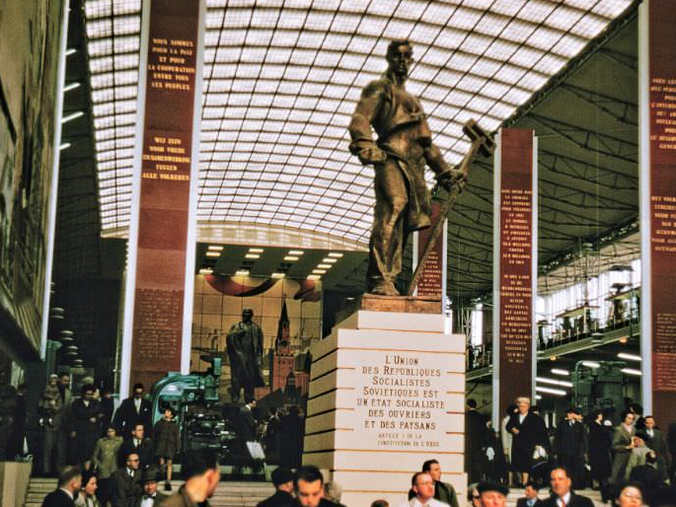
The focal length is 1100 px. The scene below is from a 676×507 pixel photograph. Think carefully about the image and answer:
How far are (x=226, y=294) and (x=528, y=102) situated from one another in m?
28.6

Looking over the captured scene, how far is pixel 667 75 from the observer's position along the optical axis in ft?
70.1

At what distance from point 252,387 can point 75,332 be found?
153 feet

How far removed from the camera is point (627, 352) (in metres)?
46.7

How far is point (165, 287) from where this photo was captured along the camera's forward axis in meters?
20.1

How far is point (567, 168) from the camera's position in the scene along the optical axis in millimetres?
45445

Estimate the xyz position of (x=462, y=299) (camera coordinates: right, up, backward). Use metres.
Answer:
(7.84, -2.90, -69.63)

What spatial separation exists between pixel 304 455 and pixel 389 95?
184 inches

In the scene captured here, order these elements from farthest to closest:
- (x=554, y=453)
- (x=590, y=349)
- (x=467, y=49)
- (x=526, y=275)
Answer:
(x=590, y=349) > (x=467, y=49) > (x=526, y=275) > (x=554, y=453)

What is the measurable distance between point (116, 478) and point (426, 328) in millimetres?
4977

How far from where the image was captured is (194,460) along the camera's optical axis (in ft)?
19.7

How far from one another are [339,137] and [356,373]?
38257mm

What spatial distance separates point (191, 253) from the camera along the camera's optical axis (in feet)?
67.4

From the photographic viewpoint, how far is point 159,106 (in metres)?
20.9

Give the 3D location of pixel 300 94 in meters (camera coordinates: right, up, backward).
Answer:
(-1.55, 6.58, -45.62)

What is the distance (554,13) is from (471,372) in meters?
29.7

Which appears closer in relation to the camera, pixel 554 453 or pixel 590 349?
pixel 554 453

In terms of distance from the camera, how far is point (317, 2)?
37400mm

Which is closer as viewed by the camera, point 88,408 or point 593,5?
point 88,408

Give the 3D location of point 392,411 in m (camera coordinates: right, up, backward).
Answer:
(0.61, -1.79, -12.45)

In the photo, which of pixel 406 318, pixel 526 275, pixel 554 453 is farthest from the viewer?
pixel 526 275

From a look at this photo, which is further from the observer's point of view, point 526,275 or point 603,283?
point 603,283

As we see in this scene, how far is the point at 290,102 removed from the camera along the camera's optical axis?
46529 millimetres
